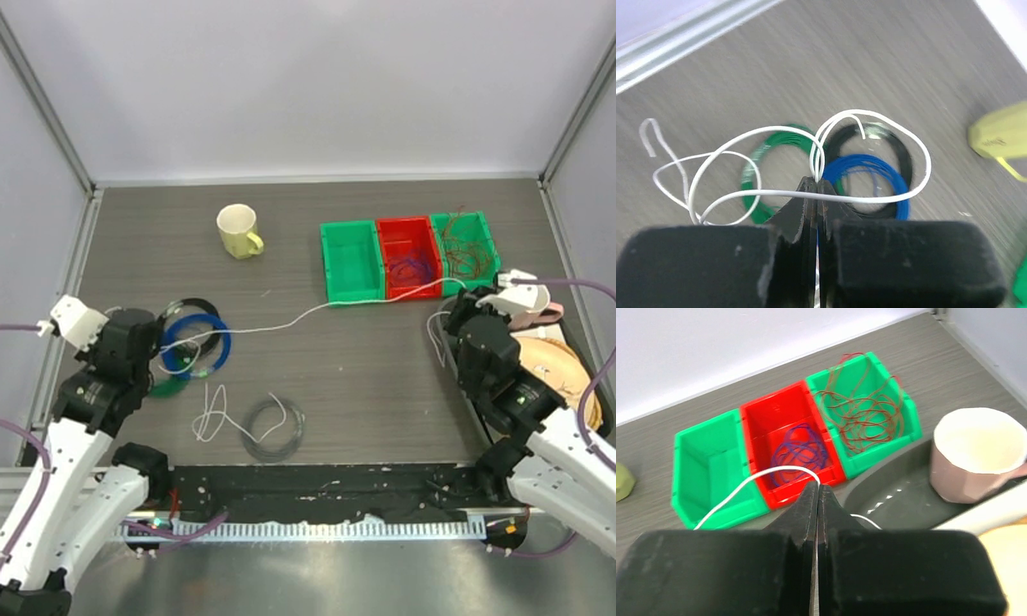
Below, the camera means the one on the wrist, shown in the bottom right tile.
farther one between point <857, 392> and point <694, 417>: Point <694, 417>.
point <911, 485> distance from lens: 35.8 centimetres.
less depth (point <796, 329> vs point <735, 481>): Point <735, 481>.
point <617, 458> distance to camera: 55.8 centimetres.
